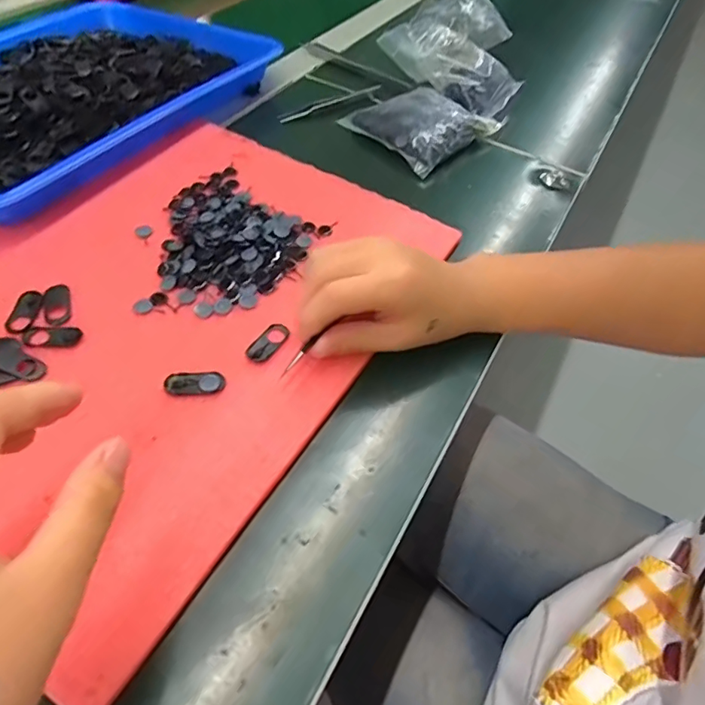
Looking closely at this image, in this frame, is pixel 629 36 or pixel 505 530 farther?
pixel 629 36

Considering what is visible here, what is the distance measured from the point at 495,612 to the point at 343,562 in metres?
0.256

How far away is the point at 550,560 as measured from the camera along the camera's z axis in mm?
383

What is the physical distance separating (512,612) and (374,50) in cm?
59.9

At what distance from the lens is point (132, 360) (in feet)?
0.928

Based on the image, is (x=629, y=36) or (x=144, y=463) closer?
(x=144, y=463)

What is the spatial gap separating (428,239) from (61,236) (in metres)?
0.249

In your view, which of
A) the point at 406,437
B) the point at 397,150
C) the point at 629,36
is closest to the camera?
the point at 406,437

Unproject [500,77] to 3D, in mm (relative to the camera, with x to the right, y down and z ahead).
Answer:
(151, -281, 522)

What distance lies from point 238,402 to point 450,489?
19.2 cm

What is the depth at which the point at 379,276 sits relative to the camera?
10.24 inches

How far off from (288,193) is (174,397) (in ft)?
0.624

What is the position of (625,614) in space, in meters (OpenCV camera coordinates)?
(0.161, 0.155, 0.301)

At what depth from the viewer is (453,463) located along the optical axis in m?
0.391

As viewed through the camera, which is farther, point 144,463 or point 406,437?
point 406,437

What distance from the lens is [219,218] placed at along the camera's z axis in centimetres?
35.6

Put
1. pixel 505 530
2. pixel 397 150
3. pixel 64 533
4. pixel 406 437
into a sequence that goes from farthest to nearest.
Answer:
1. pixel 397 150
2. pixel 505 530
3. pixel 406 437
4. pixel 64 533

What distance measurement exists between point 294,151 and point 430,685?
18.35 inches

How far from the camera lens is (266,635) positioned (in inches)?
8.56

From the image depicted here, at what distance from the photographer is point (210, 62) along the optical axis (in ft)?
1.674

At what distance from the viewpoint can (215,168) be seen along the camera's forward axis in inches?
15.77

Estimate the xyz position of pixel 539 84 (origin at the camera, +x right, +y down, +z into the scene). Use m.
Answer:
(0.419, -0.599, 1.143)

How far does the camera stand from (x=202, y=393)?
27.4 centimetres
